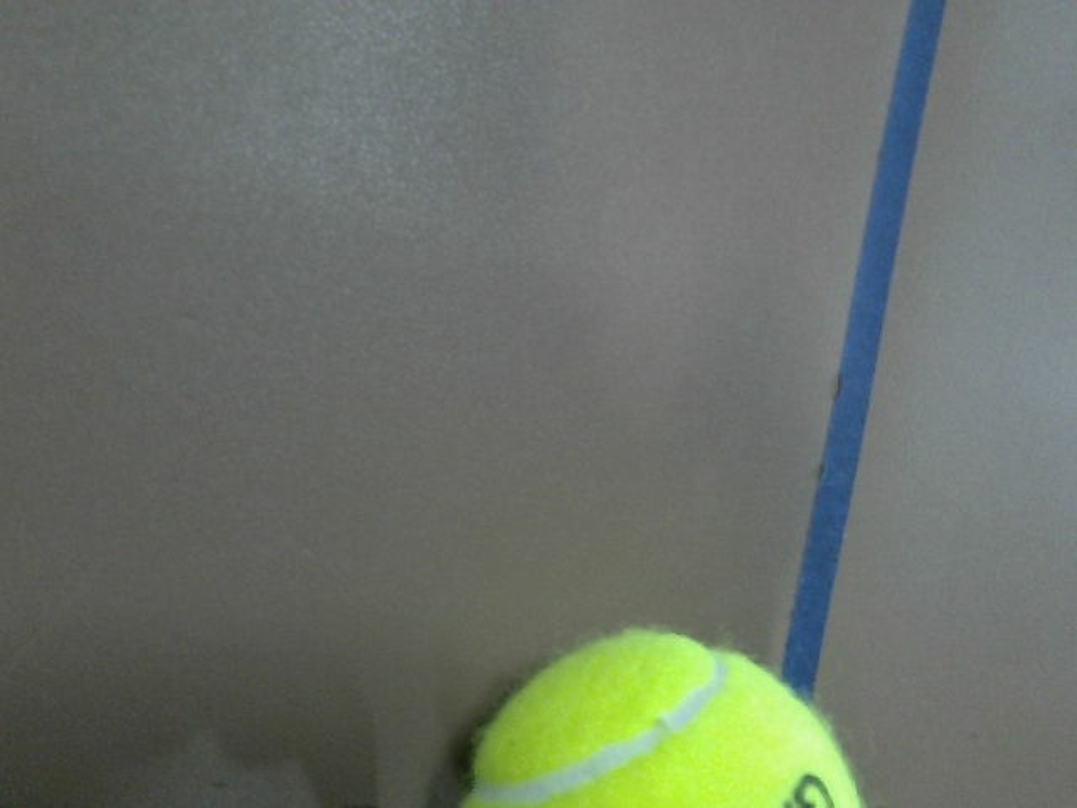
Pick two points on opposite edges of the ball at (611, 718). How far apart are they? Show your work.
Actual size ≈ 5.4 cm
Opposite edges: (495, 718), (820, 718)
Apparent size = 820 − 495 = 325 px
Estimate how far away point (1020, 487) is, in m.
0.20
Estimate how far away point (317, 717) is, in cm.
14.5
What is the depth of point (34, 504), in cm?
12.9
